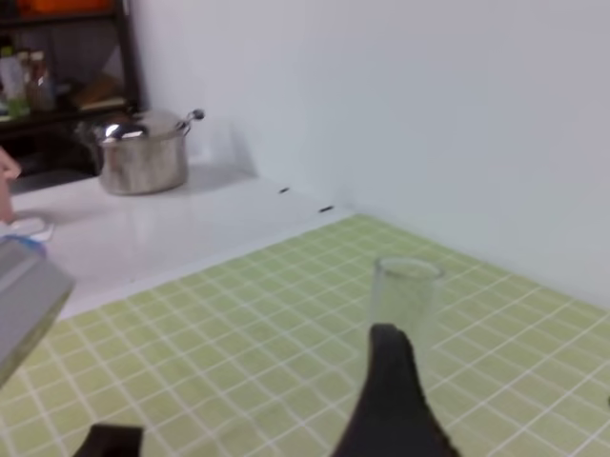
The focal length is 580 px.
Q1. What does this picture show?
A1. A clear glass stands on a green tiled surface in front of dark gripper fingers, with a metal pot on a white surface and a dark shelf behind it.

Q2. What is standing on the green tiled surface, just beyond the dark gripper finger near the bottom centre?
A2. It is a clear, empty-looking drinking glass.

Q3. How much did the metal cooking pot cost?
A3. Can't tell from the photo

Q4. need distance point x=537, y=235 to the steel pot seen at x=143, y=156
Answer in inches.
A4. 29.2 in

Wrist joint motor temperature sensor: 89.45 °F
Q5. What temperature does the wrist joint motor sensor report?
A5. 89.45 °F

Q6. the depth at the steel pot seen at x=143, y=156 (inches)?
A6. 45.2 in

